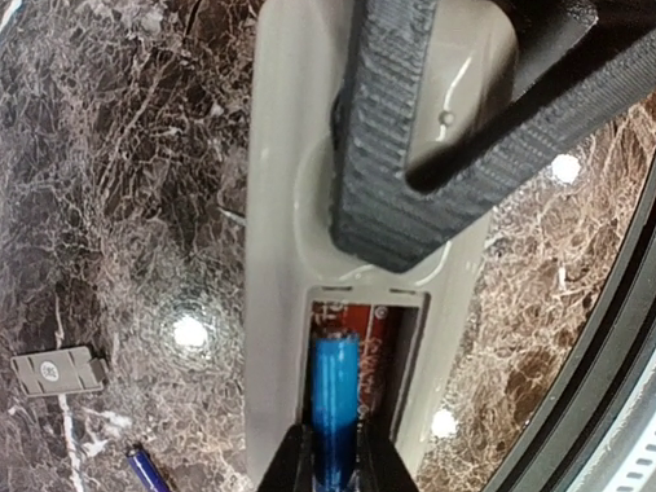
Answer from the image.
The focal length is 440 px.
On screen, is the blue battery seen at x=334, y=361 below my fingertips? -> nope
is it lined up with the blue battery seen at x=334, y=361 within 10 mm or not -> nope
